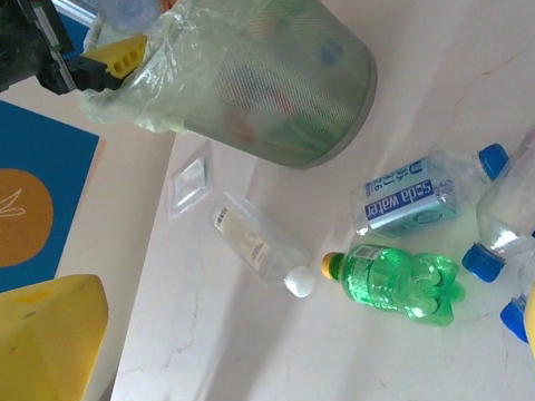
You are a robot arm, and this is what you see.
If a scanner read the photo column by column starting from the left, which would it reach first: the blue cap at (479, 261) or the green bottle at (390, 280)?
the green bottle
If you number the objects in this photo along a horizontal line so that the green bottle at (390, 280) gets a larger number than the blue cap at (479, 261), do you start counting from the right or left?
right
